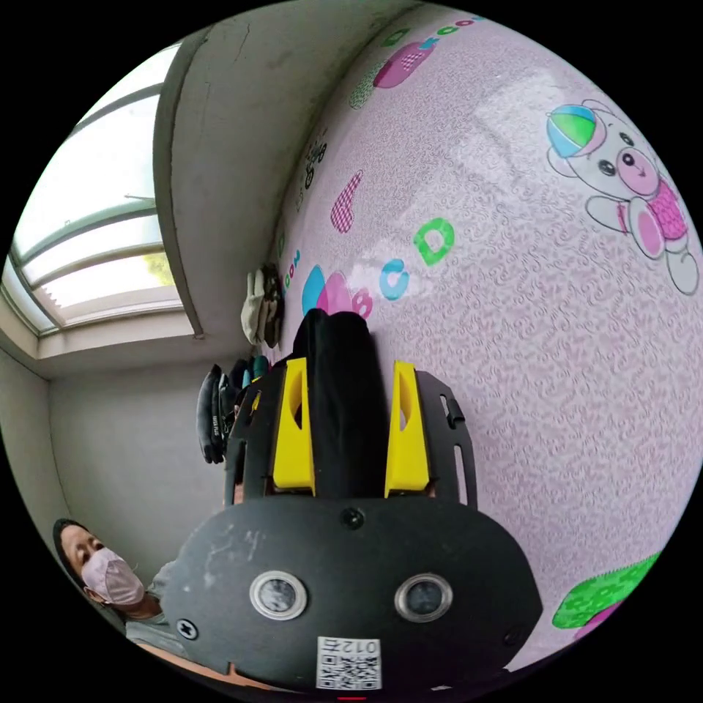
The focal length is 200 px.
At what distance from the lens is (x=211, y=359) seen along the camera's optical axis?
1.637m

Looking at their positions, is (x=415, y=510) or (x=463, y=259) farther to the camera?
(x=463, y=259)

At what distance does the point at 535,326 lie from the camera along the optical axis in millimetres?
98

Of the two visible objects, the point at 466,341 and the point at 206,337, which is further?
the point at 206,337

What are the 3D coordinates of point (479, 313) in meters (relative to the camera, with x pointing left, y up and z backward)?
(-0.093, 0.032, -0.132)

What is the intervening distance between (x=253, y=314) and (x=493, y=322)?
650mm

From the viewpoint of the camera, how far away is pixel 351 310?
0.923 ft

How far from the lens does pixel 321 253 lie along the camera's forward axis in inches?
13.93

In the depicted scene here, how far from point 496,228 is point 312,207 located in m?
0.409

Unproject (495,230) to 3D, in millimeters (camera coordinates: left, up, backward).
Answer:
(-102, 90, -108)

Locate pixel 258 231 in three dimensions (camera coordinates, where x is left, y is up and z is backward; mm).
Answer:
(380, 502, -686)

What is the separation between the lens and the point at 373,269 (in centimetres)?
23.1

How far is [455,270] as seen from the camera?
14.4 cm

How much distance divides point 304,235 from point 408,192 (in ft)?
1.092

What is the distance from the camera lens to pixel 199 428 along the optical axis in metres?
0.648

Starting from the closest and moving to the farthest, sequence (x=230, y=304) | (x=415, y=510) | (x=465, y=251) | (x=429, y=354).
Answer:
(x=415, y=510), (x=465, y=251), (x=429, y=354), (x=230, y=304)

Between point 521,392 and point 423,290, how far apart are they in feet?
0.383

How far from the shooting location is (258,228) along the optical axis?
674 millimetres

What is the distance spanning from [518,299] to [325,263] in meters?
0.310

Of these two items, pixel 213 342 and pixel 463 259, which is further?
pixel 213 342

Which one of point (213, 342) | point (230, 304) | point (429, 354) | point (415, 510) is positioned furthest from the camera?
point (213, 342)

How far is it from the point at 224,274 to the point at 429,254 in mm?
1004

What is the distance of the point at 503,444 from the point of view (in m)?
0.119
